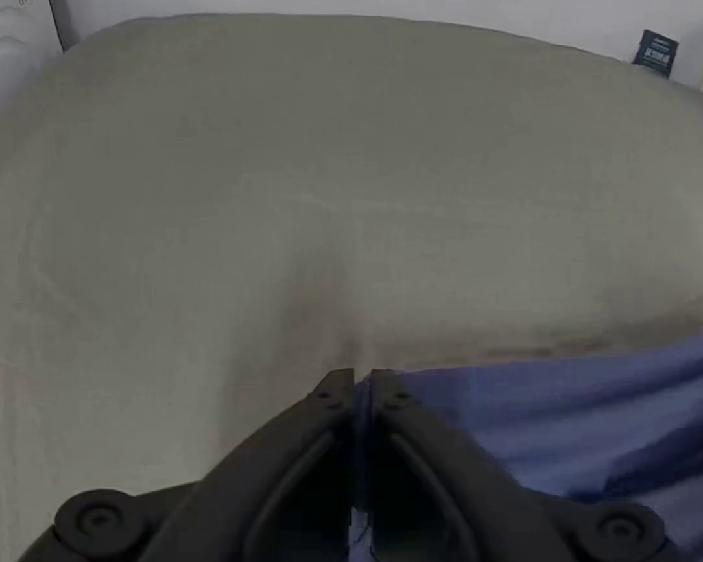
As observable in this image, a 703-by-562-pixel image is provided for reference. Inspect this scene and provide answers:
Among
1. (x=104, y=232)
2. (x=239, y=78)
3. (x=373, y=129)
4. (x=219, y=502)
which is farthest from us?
(x=239, y=78)

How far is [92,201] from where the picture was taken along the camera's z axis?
33.3cm

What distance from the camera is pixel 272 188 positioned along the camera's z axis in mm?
348

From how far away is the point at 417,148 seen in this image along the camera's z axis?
397 mm

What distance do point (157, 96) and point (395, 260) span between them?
17.79 inches

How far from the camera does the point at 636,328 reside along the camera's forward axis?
0.266 m

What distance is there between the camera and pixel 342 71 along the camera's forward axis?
0.516 meters

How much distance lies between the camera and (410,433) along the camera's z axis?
82mm

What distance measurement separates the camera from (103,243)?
302 mm

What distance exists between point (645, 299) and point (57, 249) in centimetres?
58.1

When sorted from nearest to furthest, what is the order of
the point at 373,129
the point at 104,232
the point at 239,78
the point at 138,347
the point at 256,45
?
the point at 138,347 < the point at 104,232 < the point at 373,129 < the point at 239,78 < the point at 256,45

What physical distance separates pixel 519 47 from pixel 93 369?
3.148 ft

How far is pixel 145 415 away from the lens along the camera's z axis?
0.739 ft

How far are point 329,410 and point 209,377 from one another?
0.181m

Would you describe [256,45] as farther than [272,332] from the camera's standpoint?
Yes

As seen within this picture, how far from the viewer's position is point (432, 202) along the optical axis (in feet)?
1.130

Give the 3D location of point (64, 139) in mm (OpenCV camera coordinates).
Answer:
(-419, -184, 399)

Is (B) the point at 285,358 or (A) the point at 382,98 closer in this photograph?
(B) the point at 285,358

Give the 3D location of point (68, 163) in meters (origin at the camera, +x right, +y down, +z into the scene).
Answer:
(-0.371, -0.136, 0.369)

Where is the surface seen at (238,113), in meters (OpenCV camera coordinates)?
(-0.150, -0.215, 0.431)

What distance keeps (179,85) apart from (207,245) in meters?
0.359

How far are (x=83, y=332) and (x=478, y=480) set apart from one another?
309 mm

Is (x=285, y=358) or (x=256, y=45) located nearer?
(x=285, y=358)
